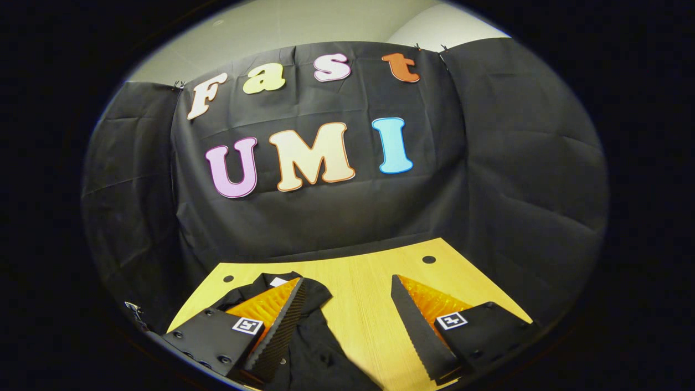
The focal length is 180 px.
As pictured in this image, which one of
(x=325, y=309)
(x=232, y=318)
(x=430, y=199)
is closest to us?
(x=232, y=318)

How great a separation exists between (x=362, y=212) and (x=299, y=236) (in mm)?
316

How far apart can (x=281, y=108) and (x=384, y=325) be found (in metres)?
1.012

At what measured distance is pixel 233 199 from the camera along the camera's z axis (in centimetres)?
74.3

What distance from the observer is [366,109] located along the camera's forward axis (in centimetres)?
78.9

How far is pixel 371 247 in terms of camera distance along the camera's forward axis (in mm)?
867

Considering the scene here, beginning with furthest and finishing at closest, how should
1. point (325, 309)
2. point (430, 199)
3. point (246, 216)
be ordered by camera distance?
point (430, 199), point (246, 216), point (325, 309)

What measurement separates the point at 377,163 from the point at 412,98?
46.9 cm

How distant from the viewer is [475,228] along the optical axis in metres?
0.843

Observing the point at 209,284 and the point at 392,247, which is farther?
the point at 392,247

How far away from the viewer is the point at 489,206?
0.746m

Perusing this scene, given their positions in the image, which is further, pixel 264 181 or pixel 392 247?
pixel 392 247

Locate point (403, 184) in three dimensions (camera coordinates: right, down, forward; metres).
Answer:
(0.263, -0.065, 0.831)

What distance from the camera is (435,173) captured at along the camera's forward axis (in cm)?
84.3

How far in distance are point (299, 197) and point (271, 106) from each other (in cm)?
52.5

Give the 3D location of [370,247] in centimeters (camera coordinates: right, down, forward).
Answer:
(11.8, 28.7, 86.6)

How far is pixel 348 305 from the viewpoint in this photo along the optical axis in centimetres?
42.8

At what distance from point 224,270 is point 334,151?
0.797m

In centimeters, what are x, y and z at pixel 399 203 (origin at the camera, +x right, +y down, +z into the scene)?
(24.6, 3.8, 84.5)

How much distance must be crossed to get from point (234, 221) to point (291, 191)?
33.7 centimetres

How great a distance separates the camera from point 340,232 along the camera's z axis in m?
0.829

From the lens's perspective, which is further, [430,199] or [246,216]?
[430,199]

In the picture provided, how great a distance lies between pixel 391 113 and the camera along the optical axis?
0.798 m
